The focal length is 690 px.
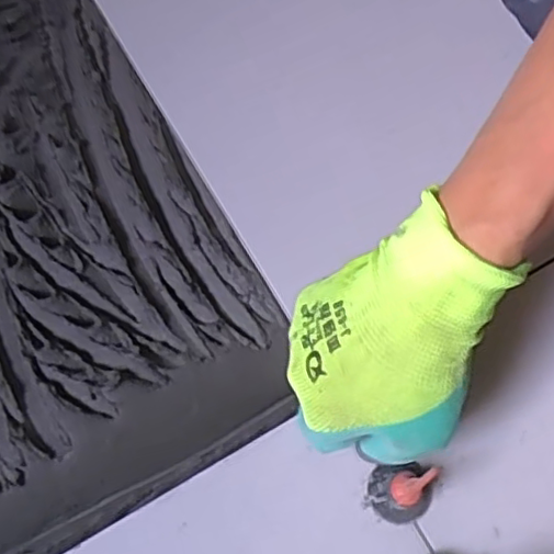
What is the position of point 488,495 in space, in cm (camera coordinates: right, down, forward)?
(11.7, 12.1, 38.5)

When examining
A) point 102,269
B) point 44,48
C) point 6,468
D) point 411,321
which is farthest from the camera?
point 44,48

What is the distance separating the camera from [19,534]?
38.4 centimetres

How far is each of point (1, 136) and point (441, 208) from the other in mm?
304

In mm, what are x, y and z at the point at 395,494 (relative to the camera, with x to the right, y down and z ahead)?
(62, 114, 366)

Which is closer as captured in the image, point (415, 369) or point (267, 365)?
point (415, 369)

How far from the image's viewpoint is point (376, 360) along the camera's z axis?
309 mm

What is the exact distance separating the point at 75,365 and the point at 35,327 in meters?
0.035

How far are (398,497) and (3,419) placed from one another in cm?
22.3

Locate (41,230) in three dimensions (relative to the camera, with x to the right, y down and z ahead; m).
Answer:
(-0.149, -0.029, 0.433)

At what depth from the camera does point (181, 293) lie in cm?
42.7

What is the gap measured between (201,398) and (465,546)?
0.167 metres

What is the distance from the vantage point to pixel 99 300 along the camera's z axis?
0.422 m

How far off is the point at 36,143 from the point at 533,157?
320mm

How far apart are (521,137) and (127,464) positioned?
278mm

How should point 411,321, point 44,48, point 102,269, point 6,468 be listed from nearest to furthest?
point 411,321
point 6,468
point 102,269
point 44,48

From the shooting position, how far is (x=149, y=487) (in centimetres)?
41.1

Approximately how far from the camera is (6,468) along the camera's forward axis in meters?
0.384

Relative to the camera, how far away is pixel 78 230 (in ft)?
1.428

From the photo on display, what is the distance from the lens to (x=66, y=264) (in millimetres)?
428

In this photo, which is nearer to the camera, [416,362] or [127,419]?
[416,362]

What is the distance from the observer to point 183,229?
0.441 m
